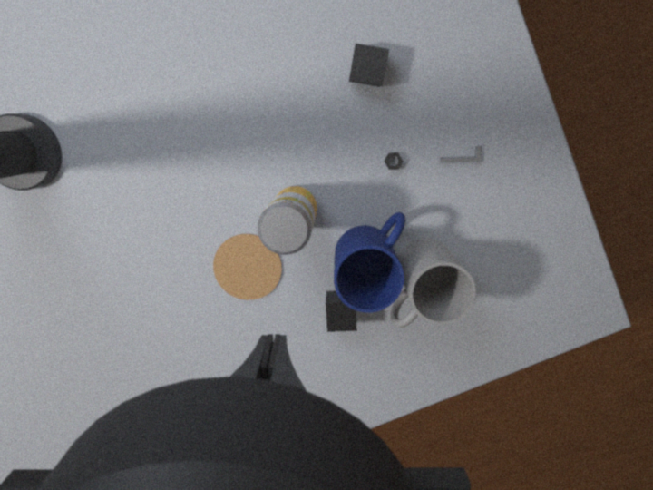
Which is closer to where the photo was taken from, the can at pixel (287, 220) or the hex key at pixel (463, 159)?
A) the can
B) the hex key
A)
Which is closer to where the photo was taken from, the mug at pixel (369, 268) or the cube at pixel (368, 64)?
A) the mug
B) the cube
B)
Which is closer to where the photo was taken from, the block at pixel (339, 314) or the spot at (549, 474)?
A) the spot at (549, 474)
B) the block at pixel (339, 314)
B)
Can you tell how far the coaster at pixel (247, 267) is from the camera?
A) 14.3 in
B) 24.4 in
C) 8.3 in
B)
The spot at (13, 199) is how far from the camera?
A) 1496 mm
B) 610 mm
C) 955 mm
B)
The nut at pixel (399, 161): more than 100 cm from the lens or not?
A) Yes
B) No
B)
